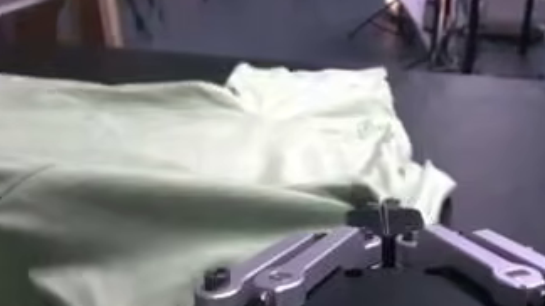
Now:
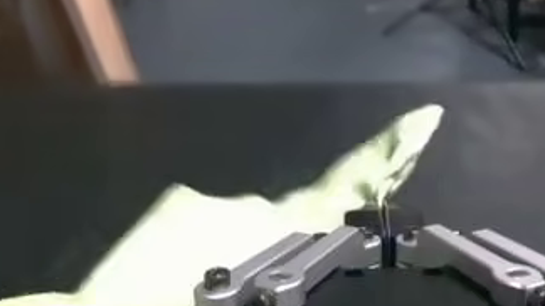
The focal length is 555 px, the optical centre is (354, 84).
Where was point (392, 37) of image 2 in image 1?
hidden
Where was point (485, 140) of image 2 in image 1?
[406, 92]
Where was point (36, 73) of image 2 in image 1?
hidden
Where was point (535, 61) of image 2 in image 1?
hidden
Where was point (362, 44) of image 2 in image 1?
hidden
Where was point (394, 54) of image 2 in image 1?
hidden
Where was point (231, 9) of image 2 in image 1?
hidden
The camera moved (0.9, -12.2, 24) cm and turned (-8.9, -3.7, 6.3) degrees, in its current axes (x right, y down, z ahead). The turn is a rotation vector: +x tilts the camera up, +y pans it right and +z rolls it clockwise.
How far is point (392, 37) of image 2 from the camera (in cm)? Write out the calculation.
Same point in image 1: hidden, so can't triangulate
Estimated depth ~ 230.8 cm
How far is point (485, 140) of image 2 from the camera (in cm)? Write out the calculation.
Same point in image 1: (406, 92)
Lens distortion: small
Corrected for the turn = (406, 92) rotated by (8.9, 3.7, -6.3) degrees = (439, -3)
Shift in y = -3 - 140 = -143 px
Pixels from centre = -3 - 84 = -87 px
Depth = (focal length * move down - pixels from centre * move ahead) / shift = (555 * (-12.2) - (-87) * 24) / (-143) = (-6771 - (-2088)) / (-143) = -4683 / (-143) = 32.7 cm
